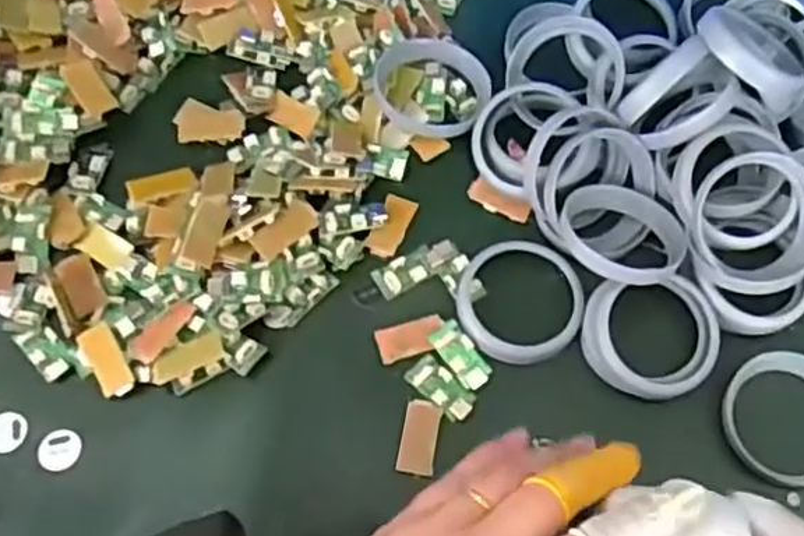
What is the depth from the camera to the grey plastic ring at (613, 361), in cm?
37.6
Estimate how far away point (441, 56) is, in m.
0.417
